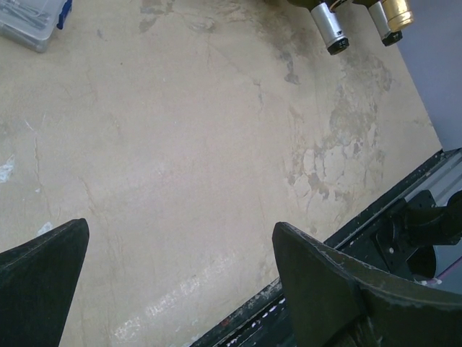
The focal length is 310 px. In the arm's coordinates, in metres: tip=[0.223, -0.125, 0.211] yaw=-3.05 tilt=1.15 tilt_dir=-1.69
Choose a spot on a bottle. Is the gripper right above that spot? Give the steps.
Bottle: at (324, 17)
Spot straight below the gripper: (105, 244)
Error right in the image ~ 0.255 m
Error up in the image ~ 0.307 m
Image right, in the arm's axes = (cos(yaw), sin(yaw)) = (cos(-3.05), sin(-3.05)) = (-0.996, -0.091)
Image up, in the arm's axes = (-sin(yaw), cos(yaw)) = (0.091, -0.996)
Move = error right * image right + error up * image up = 0.255 * (-0.996, -0.091) + 0.307 * (0.091, -0.996) = (-0.226, -0.329) m
Goal = tip + move = (0.223, -0.125) + (-0.226, -0.329) = (-0.003, -0.454) m
Length of the move = sqrt((-0.226)**2 + (-0.329)**2) = 0.399 m
Lined up (within 0.02 m)? 0.399 >= 0.02, so no
